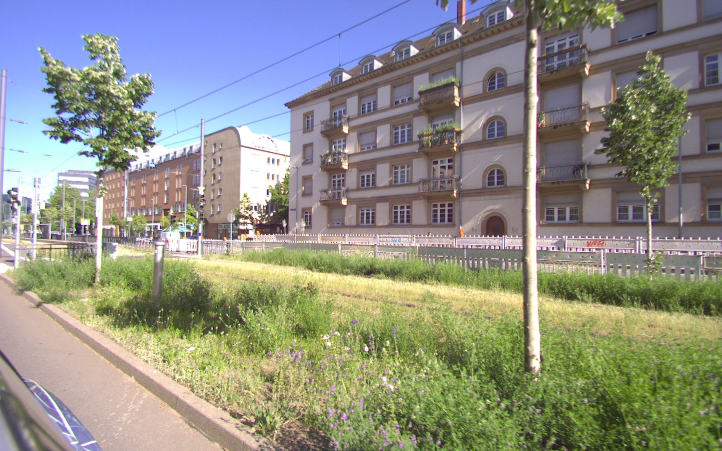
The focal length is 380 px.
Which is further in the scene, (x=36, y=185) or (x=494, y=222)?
(x=494, y=222)

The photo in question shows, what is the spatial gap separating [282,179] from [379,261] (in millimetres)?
53030

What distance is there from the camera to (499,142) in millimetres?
24485

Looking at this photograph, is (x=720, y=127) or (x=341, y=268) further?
(x=720, y=127)

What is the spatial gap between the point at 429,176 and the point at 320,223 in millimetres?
12308

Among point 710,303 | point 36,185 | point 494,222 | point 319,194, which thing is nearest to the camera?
point 710,303

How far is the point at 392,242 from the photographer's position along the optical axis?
18937 millimetres

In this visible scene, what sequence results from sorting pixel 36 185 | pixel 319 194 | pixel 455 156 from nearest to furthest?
pixel 36 185 → pixel 455 156 → pixel 319 194

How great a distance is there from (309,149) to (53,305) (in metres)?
32.0

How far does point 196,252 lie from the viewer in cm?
2801

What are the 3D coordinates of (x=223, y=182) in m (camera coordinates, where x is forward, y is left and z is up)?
(64.80, 22.71, 6.99)

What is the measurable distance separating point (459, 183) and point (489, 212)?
292 centimetres

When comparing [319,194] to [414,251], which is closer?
[414,251]

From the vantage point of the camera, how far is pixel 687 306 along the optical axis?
26.1ft

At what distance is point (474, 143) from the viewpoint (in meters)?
25.6

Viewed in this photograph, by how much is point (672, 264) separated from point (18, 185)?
2280cm

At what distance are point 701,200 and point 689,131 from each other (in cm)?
1108

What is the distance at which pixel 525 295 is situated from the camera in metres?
10.0

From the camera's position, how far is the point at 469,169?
2584 centimetres

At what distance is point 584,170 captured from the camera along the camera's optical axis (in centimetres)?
2115

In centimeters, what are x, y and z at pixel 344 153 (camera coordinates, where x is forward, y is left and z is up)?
(3311, 99, 606)

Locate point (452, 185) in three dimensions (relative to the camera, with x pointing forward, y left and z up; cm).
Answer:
(3093, -804, 307)

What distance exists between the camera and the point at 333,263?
49.9 ft
